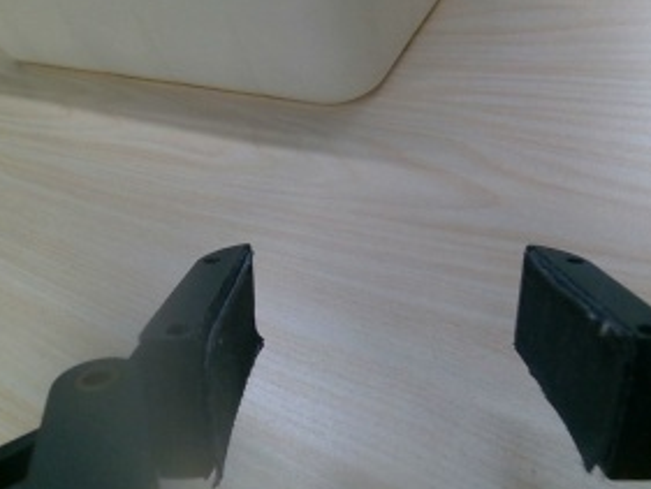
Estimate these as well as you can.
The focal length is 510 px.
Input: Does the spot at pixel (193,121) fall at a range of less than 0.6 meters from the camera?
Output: Yep.
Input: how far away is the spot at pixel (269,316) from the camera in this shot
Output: Maybe 17.1 centimeters.
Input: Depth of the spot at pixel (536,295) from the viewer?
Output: The camera is 9.1 centimeters from the spot at pixel (536,295).
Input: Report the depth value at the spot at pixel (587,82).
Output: It's roughly 20.9 centimeters from the lens.
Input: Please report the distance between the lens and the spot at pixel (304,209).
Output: Somewhere near 19.9 centimeters.
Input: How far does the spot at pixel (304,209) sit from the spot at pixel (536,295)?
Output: Roughly 11.9 centimeters.
